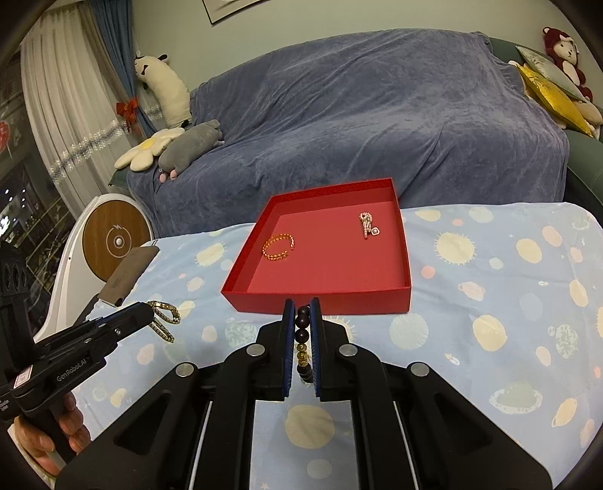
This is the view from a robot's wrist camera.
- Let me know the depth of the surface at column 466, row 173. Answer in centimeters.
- 63 cm
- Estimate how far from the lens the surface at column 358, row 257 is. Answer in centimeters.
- 33 cm
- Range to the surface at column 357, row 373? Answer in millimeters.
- 62 mm
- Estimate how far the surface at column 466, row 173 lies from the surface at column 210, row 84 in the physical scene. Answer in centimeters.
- 161 cm
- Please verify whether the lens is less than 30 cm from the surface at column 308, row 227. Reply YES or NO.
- NO
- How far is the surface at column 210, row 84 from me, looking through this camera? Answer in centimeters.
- 124 cm
